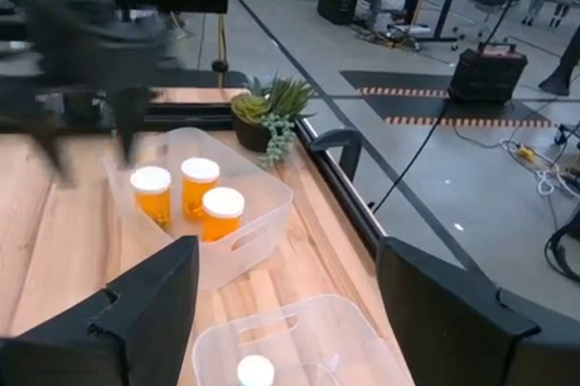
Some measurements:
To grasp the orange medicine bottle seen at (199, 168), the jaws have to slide left.
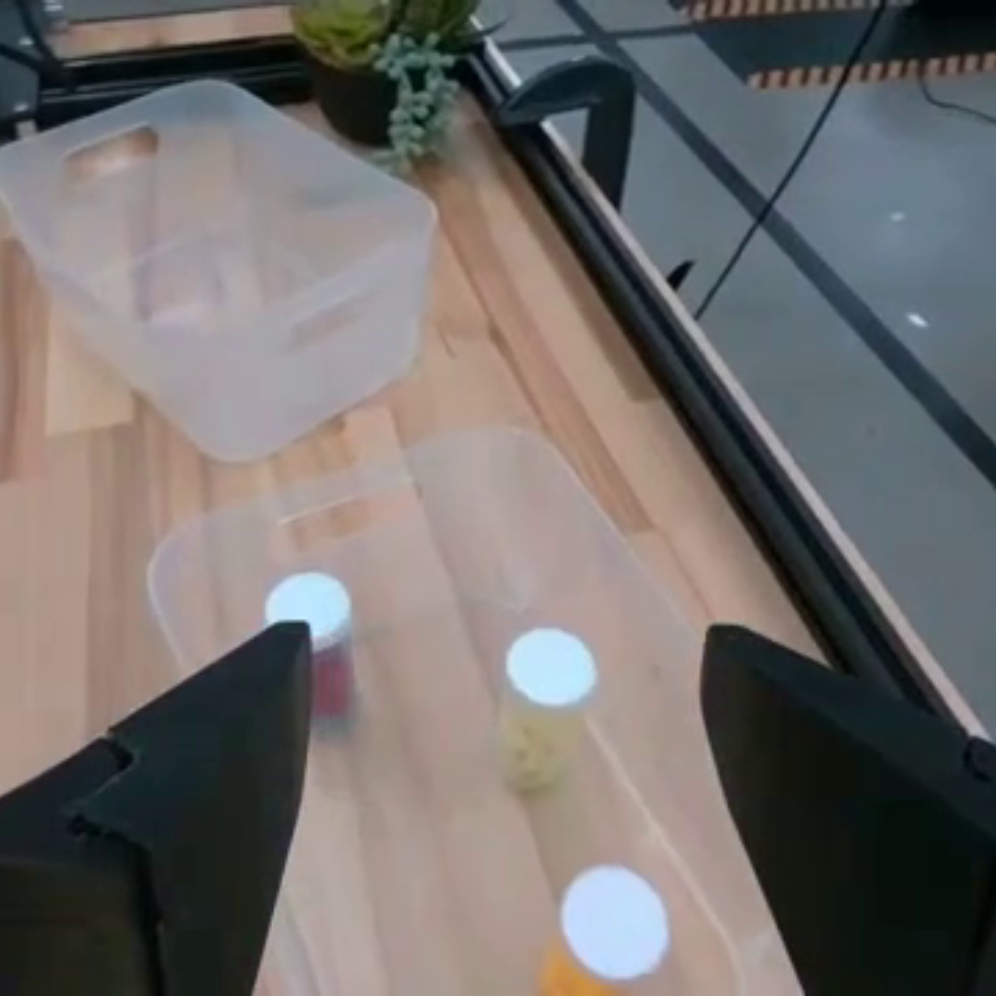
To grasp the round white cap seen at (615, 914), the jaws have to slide right.
